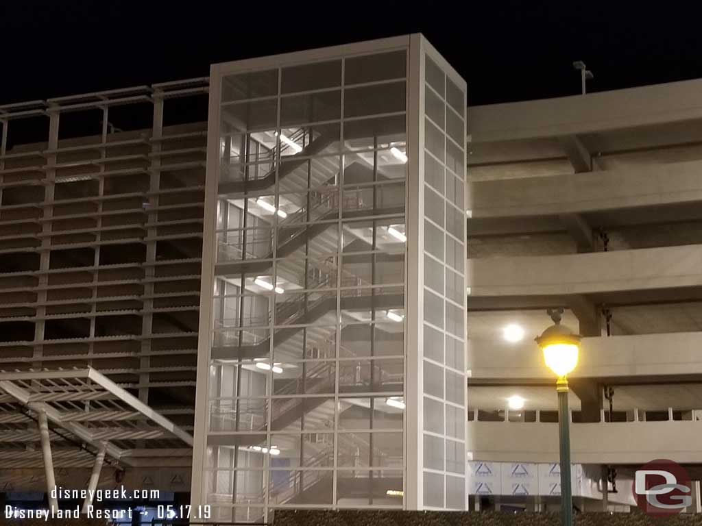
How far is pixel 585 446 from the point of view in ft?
119

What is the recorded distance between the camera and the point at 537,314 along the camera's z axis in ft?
137

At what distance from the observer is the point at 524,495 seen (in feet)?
125

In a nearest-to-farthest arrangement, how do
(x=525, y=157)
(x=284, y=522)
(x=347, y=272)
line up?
(x=284, y=522)
(x=347, y=272)
(x=525, y=157)

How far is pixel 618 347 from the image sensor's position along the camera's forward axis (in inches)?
1441

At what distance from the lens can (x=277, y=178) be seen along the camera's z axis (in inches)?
1439

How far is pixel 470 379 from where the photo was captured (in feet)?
132

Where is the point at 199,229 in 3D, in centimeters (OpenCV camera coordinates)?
(-567, -127, 4188)

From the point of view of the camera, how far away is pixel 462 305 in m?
37.6

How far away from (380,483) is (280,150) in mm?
11430

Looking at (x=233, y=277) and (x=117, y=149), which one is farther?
(x=117, y=149)

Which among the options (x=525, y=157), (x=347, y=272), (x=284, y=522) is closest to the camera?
(x=284, y=522)

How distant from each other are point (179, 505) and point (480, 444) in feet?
44.7

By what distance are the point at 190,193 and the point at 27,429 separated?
35.0 feet

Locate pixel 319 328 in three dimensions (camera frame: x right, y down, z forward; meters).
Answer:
(-1.00, 2.04, 34.88)

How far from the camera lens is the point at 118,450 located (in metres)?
40.1

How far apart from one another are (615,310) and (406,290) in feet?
35.3

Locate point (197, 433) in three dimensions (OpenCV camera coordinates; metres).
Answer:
(-4.86, 5.42, 35.41)

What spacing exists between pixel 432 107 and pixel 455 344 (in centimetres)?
782

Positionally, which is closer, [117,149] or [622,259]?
[622,259]

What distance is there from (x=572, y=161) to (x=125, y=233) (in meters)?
17.1

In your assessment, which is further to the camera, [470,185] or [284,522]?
[470,185]

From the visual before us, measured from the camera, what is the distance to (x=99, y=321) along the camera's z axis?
44.6 metres
